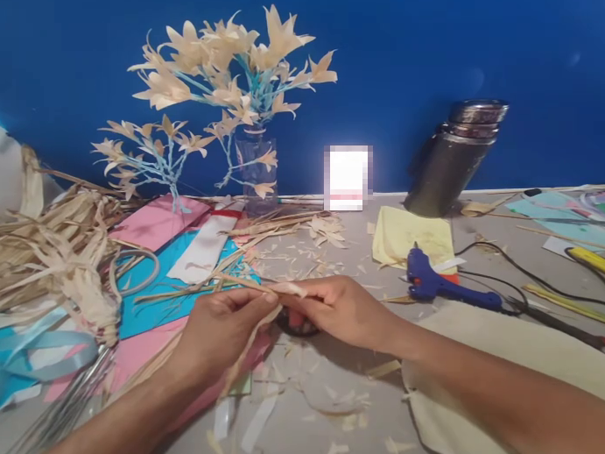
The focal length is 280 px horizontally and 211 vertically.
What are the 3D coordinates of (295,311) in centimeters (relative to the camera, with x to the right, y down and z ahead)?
(-0.8, 12.0, 32.2)

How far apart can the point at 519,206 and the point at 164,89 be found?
2.223ft

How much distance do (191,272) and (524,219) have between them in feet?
2.012

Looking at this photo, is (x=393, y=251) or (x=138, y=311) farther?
(x=393, y=251)

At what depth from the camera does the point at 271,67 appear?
266 millimetres

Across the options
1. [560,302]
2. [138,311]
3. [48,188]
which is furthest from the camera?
[48,188]

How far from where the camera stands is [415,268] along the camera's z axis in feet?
1.403

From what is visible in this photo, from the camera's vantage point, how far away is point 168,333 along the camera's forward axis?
34.7 cm

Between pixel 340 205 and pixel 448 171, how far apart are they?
0.645 feet

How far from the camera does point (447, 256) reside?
1.504 feet

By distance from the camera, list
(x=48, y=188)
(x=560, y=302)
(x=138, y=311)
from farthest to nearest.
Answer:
(x=48, y=188), (x=560, y=302), (x=138, y=311)

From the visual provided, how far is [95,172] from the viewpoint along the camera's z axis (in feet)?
1.449

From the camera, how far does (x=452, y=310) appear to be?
36.3 cm

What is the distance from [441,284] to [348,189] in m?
0.251

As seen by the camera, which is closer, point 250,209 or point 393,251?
point 393,251

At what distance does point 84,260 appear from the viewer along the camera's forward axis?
1.167 ft

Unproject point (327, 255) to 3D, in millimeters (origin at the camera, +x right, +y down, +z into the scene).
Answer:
(40, 57, 456)

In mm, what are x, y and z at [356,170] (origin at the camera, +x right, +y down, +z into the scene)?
(103, -145, 516)

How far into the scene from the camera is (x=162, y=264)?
420 millimetres

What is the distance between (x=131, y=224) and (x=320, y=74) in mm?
407

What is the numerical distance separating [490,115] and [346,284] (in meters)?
0.349

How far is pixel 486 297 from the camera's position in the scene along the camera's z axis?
15.15 inches
